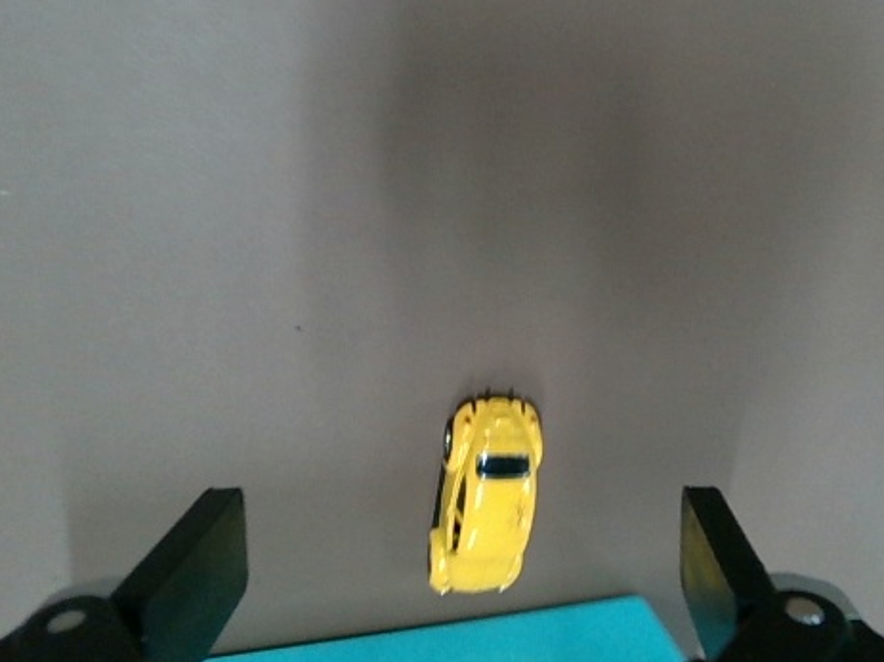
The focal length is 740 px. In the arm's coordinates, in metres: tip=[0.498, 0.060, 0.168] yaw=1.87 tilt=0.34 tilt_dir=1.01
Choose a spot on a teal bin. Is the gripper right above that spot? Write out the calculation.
Teal bin: at (468, 628)
Where the gripper would land: (398, 236)
Offset right in the image ≈ 0.021 m
Offset up in the image ≈ -0.220 m
Image right, in the arm's axes = (cos(yaw), sin(yaw)) = (cos(1.87), sin(1.87)) = (-0.295, 0.956)
Image up, in the arm's axes = (-sin(yaw), cos(yaw)) = (-0.956, -0.295)
Move = offset right × image right + offset up × image up = 0.021 × (-0.295, 0.956) + (-0.220) × (-0.956, -0.295) = (0.204, 0.085) m
New position = tip + move = (0.498, 0.060) + (0.204, 0.085) = (0.702, 0.145) m
Distance to move = √(0.204² + 0.085²) = 0.221 m
Lined up (within 0.02 m)? 0.221 ≥ 0.02, so no
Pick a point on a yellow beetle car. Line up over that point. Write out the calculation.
Yellow beetle car: at (487, 500)
Where the gripper would land: (398, 236)
Offset right in the image ≈ 0.030 m
Offset up in the image ≈ -0.121 m
Image right, in the arm's axes = (cos(yaw), sin(yaw)) = (cos(1.87), sin(1.87)) = (-0.295, 0.956)
Image up, in the arm's axes = (-sin(yaw), cos(yaw)) = (-0.956, -0.295)
Move = offset right × image right + offset up × image up = 0.030 × (-0.295, 0.956) + (-0.121) × (-0.956, -0.295) = (0.107, 0.064) m
New position = tip + move = (0.498, 0.060) + (0.107, 0.064) = (0.605, 0.124) m
Distance to move = √(0.107² + 0.064²) = 0.125 m
Lined up before moving (within 0.02 m)? 0.125 ≥ 0.02, so no
